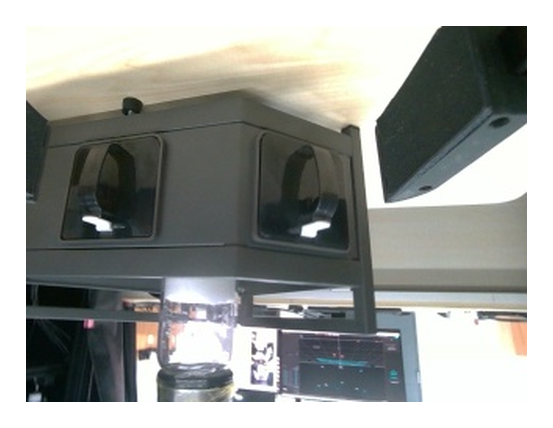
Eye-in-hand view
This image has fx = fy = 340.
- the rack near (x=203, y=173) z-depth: 22.7 centimeters
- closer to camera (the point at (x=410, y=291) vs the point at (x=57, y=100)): the point at (x=57, y=100)
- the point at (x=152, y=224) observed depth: 22.4 centimeters
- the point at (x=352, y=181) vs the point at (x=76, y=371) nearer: the point at (x=352, y=181)
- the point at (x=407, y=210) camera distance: 159.2 centimeters
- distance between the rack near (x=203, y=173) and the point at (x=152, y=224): 4.9 centimeters
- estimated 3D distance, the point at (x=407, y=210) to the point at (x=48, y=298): 161.7 centimeters
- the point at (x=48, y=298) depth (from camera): 136.8 centimeters
